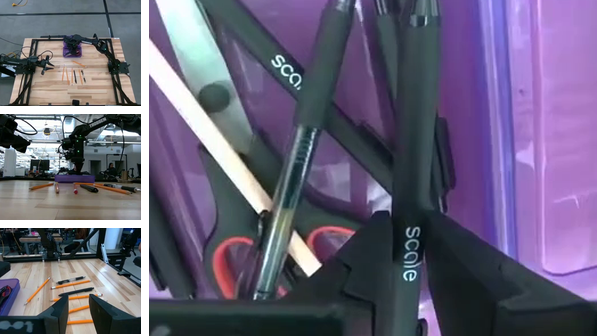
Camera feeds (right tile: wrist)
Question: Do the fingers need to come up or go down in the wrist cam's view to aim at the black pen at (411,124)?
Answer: up

